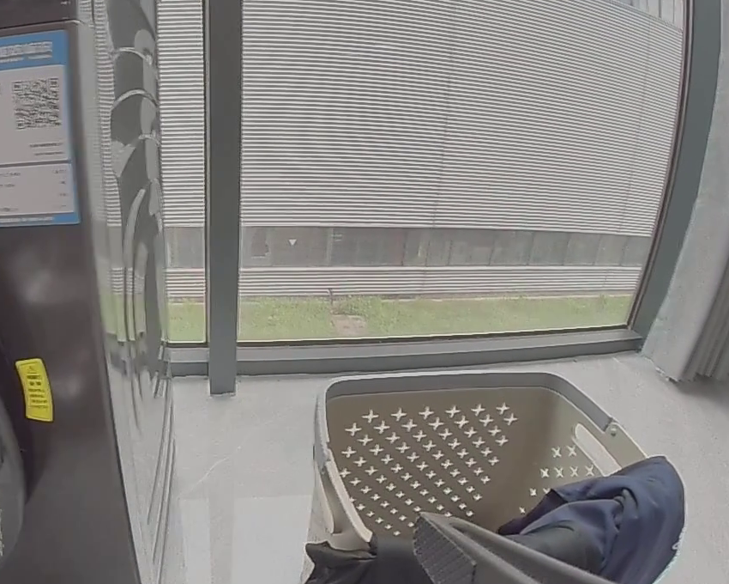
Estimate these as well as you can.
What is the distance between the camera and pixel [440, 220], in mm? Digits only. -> 1220
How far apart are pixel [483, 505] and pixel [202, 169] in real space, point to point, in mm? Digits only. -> 847
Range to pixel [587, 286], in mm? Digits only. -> 1520
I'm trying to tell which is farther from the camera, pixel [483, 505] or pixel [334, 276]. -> pixel [334, 276]
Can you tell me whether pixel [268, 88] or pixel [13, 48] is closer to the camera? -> pixel [13, 48]
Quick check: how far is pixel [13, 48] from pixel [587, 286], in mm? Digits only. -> 1644
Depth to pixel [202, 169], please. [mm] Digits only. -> 913
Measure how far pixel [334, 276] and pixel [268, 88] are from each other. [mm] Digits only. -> 495
